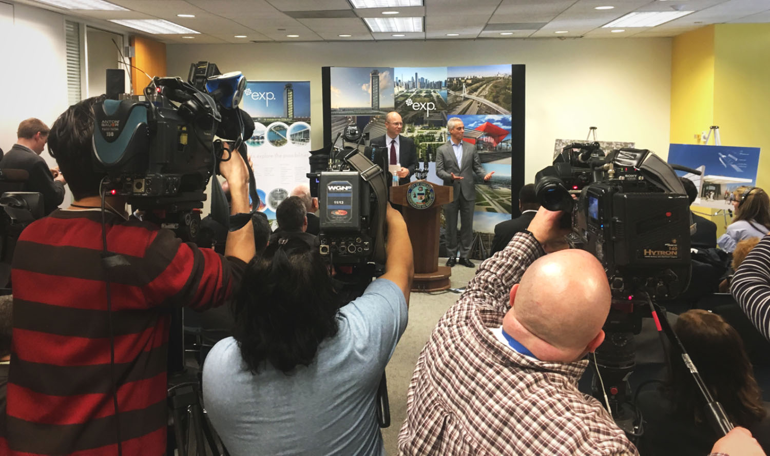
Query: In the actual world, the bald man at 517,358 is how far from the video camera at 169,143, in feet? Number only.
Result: 3
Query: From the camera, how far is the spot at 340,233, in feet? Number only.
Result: 6
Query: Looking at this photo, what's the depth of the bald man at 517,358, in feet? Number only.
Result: 5
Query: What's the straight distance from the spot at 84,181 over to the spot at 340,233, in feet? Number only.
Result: 2
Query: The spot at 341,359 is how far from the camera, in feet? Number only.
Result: 5
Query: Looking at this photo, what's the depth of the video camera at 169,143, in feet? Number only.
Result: 6
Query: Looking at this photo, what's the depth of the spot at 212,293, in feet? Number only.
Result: 6
